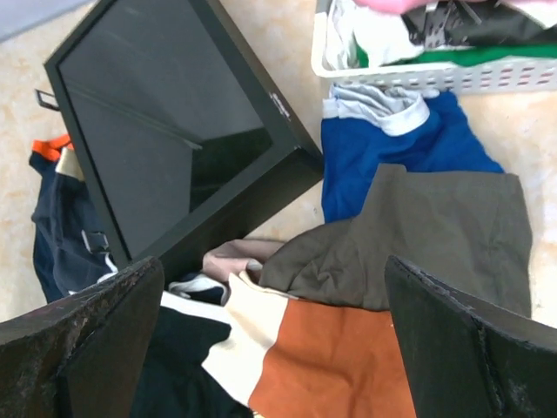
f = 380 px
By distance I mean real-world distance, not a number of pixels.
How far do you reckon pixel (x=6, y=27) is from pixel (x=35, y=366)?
Just about 94.4cm.
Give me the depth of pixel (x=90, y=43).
About 49.3cm from the camera.
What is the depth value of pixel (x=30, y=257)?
Looks like 63.3cm.
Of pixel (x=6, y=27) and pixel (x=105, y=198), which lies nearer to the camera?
Pixel (x=105, y=198), I think.
